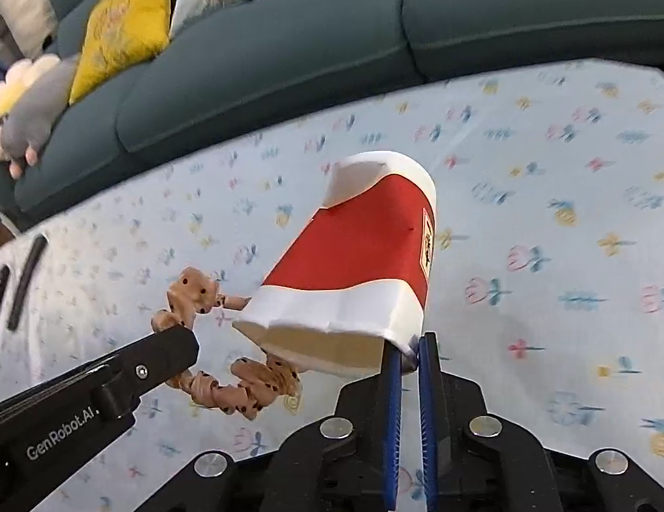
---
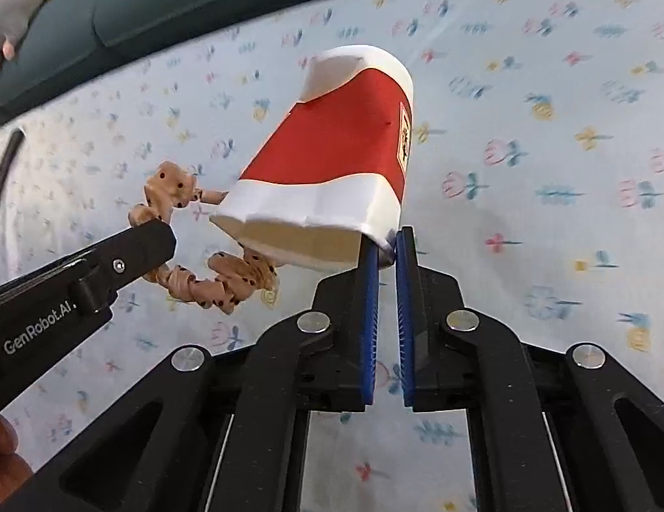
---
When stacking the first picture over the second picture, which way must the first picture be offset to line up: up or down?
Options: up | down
up

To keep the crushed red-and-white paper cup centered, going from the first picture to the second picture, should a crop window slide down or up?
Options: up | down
up

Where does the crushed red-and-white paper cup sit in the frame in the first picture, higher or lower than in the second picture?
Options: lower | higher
lower

